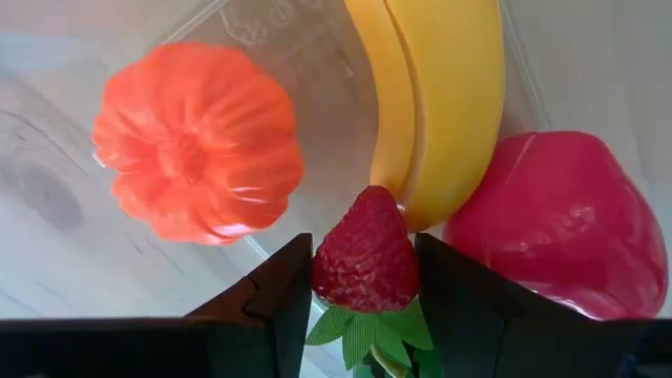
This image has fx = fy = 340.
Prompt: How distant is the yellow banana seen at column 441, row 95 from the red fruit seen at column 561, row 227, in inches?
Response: 1.7 in

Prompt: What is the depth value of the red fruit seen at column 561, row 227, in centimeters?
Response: 8.2 cm

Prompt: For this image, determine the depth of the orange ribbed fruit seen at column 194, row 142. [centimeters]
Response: 7.7 cm

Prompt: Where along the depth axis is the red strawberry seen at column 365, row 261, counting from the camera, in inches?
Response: 3.3 in

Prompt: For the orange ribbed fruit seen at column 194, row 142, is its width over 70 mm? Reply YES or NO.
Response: NO

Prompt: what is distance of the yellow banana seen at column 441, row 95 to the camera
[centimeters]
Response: 7.4 cm

